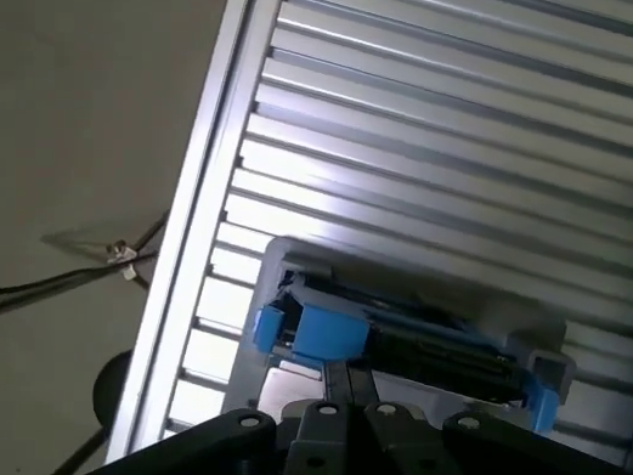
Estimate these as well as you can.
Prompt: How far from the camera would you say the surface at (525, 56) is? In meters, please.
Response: ~0.332 m

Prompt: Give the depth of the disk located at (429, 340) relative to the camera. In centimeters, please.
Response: ~19.7 cm

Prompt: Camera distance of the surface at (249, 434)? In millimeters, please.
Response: ~108 mm

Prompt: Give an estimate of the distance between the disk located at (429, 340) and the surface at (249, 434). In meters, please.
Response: ~0.108 m

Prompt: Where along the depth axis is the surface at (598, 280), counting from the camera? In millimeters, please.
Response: ~339 mm

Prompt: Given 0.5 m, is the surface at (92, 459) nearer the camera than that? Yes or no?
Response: no

